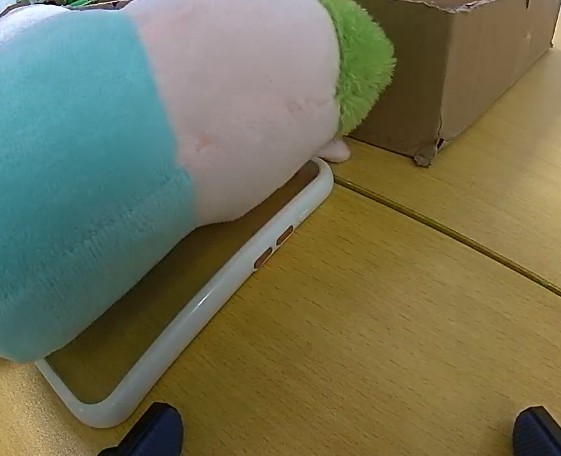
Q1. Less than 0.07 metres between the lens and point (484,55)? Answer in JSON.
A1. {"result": false}

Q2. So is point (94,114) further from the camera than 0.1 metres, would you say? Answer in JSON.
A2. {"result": false}

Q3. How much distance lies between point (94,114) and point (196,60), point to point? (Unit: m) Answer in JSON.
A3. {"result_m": 0.029}

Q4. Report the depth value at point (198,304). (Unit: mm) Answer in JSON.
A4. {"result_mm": 139}

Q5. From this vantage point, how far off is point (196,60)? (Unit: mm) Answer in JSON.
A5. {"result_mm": 94}

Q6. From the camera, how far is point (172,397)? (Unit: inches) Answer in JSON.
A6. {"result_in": 4.8}

